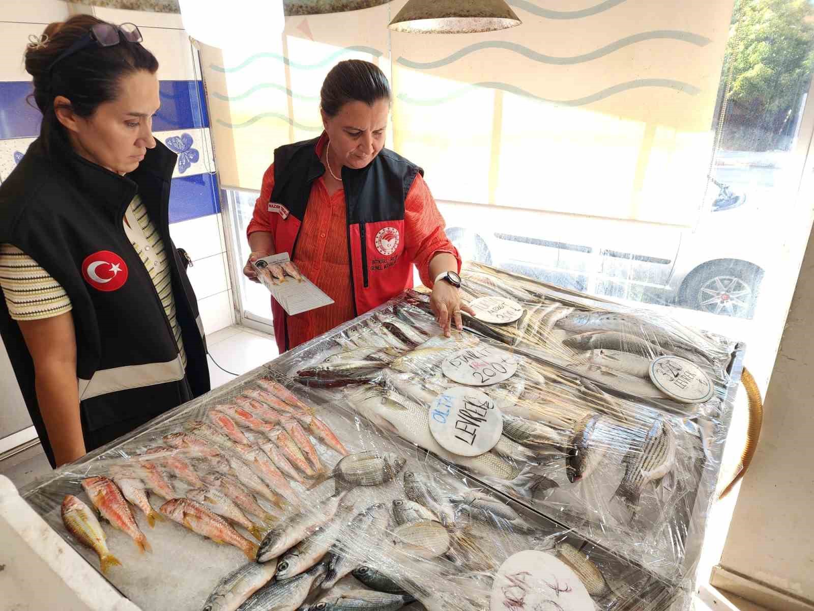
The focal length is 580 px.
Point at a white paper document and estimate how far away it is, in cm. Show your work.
Pixel: (289, 285)
Edge pixels: (257, 259), (320, 307)
Size in the image = sqrt((320 - 257)^2 + (307 - 259)^2) = 79 px
Actual size: about 18.6 cm
Depth = focal length * actual size / size in the image = 580 * 18.6 / 79 = 136.6 cm
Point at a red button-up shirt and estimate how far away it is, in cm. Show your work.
Pixel: (335, 252)
Edge pixels: (295, 262), (442, 218)
Size in the image = sqrt((442 - 295)^2 + (262 - 218)^2) = 153 px
Actual size: about 40.0 cm
Depth = focal length * actual size / size in the image = 580 * 40.0 / 153 = 151.6 cm
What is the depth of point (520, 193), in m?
2.145
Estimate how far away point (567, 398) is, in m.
1.053
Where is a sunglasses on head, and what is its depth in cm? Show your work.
Pixel: (102, 39)
Edge pixels: (48, 67), (137, 27)
Size in the image = sqrt((137 - 48)^2 + (67 - 27)^2) = 98 px
Actual size: about 17.5 cm
Depth = focal length * actual size / size in the image = 580 * 17.5 / 98 = 103.6 cm
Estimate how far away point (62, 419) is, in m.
1.104
